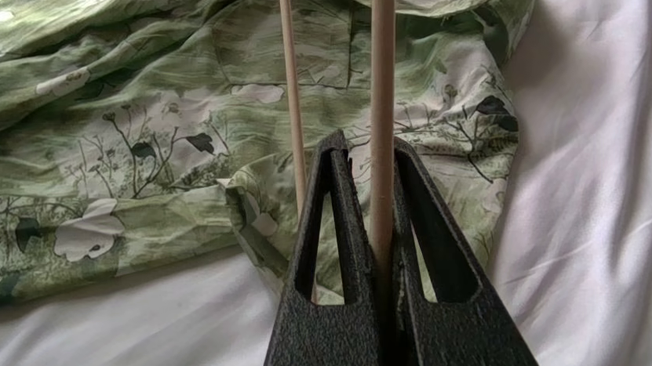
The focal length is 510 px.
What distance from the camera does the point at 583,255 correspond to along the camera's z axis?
0.294 meters

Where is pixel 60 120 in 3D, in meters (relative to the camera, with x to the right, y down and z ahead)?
(-0.211, -0.050, 0.398)

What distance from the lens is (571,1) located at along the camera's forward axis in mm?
404

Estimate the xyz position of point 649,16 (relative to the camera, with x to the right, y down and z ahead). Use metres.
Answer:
(0.252, -0.130, 0.384)

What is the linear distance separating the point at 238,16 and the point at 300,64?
8.4 centimetres

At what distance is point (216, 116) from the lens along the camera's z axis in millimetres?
379

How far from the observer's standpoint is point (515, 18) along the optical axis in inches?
13.64

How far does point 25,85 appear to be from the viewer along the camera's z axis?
409 millimetres

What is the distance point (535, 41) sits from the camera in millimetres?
385

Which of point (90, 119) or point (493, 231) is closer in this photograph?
point (493, 231)

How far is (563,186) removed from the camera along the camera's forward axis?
318 mm

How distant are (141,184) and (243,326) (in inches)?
5.03

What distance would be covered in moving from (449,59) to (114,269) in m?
0.264

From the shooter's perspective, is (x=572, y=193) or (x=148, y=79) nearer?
(x=572, y=193)

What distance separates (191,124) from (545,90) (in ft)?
0.855

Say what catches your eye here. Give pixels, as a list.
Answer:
- hanger (380, 39)

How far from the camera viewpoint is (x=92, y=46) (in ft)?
1.412
